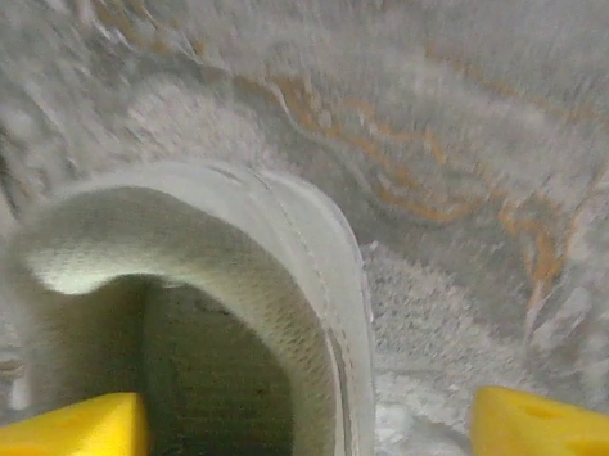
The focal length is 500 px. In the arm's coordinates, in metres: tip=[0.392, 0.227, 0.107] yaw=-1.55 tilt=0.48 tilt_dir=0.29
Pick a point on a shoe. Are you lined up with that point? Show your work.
Shoe: pixel (159, 253)
Where the gripper would land: (339, 326)
Error right in the picture ≈ -0.019 m
Error up in the picture ≈ 0.031 m
Picture right, in the arm's axes = (cos(yaw), sin(yaw)) = (cos(-1.55), sin(-1.55)) = (0.021, -1.000)
Picture up, in the arm's axes = (-sin(yaw), cos(yaw)) = (1.000, 0.021)
Move = error right × picture right + error up × picture up = -0.019 × (0.021, -1.000) + 0.031 × (1.000, 0.021) = (0.031, 0.020) m
Goal = tip + move = (0.392, 0.227) + (0.031, 0.020) = (0.423, 0.247) m
Distance to move = √(0.031² + 0.020²) = 0.037 m
Lined up (within 0.02 m)? 0.037 ≥ 0.02, so no
